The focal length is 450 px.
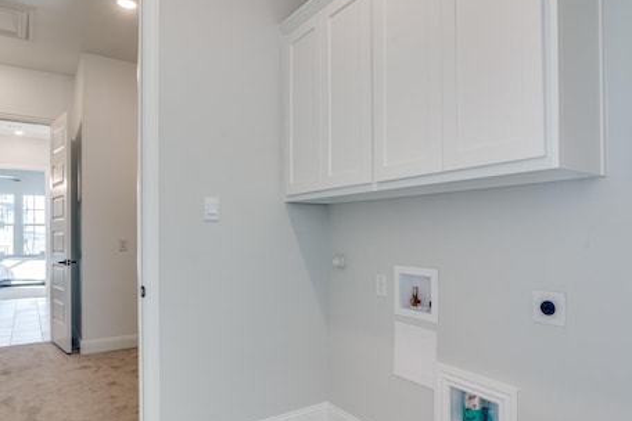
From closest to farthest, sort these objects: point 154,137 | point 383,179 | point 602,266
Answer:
1. point 602,266
2. point 383,179
3. point 154,137

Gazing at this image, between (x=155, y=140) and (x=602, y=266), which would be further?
(x=155, y=140)

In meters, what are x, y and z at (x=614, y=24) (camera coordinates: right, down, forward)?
(0.94, -0.58, 1.40)

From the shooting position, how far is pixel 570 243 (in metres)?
1.50

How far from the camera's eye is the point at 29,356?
4.42 metres

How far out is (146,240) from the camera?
7.19 ft

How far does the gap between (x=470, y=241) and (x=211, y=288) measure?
52.3 inches

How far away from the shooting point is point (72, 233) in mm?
4677

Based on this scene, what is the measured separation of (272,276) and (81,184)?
3.01m

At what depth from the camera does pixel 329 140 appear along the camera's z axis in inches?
88.1

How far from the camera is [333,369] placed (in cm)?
268

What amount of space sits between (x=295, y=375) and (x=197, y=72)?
5.80 ft

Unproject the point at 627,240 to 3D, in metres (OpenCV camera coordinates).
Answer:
(0.96, 0.09, 1.35)

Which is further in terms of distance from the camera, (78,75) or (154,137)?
(78,75)

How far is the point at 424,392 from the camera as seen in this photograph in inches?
80.5

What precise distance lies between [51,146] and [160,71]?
350 cm

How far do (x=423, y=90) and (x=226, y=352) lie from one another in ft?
5.41

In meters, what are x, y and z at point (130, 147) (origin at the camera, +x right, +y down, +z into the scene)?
(-1.93, -0.65, 4.82)

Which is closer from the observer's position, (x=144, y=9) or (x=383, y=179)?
(x=383, y=179)

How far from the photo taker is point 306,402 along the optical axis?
2625 mm

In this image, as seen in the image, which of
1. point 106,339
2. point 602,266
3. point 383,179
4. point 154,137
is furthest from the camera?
point 106,339

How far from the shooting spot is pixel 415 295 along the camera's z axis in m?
2.16

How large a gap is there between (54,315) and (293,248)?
3.70 meters
